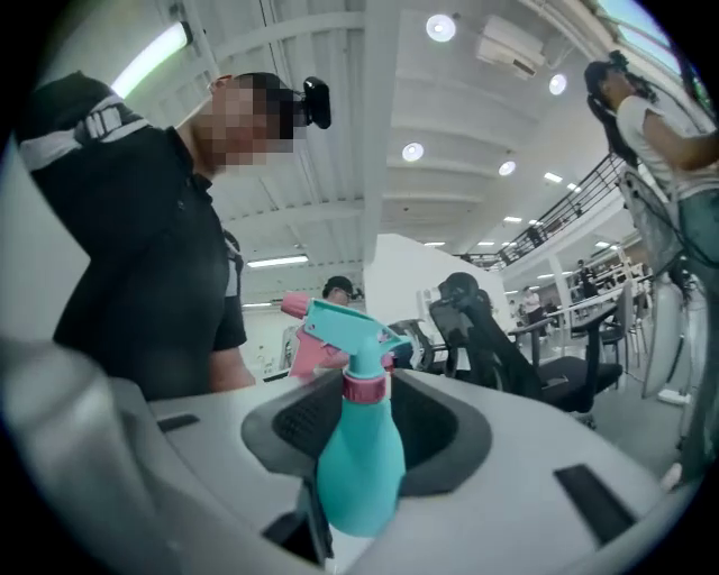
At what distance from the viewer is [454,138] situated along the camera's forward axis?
3.55 metres

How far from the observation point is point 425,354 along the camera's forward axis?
5.498ft

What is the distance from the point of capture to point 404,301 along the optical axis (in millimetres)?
3700

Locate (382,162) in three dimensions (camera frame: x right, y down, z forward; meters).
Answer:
(0.157, -1.162, 1.368)

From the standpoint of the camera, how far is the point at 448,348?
1172 mm

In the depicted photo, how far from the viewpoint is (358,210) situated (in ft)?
6.80

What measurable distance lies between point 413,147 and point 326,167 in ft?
10.35

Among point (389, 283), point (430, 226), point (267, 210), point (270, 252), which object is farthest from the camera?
point (430, 226)

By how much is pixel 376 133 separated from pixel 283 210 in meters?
1.58

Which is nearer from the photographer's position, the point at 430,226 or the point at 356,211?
the point at 356,211

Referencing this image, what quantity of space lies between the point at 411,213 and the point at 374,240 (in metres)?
4.92

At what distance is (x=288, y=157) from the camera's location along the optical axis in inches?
54.82

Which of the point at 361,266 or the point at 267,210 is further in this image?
the point at 361,266

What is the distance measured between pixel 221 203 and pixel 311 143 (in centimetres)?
152.3

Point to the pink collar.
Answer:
(365, 385)

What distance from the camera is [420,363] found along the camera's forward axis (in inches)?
70.67

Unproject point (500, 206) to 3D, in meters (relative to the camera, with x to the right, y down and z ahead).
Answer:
(5.083, -3.075, 5.069)

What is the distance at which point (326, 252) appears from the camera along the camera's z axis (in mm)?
3299
